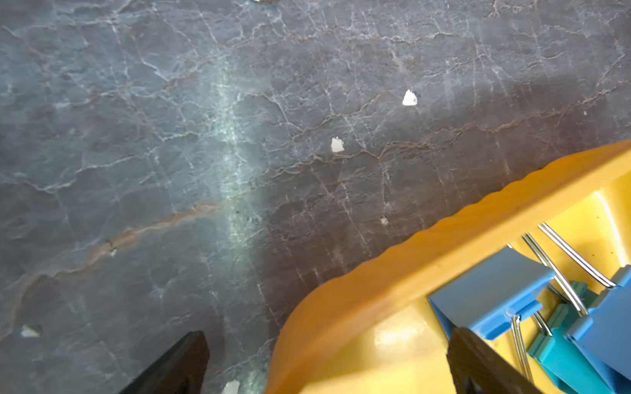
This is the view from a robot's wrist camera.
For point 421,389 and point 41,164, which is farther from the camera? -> Point 421,389.
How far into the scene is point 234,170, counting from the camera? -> ~12.1 cm.
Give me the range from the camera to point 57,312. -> ~10.7 cm.
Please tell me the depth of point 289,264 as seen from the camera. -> ~12.3 cm.
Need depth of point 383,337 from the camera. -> ~12.7 cm.
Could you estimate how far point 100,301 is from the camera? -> ~11.0 cm.
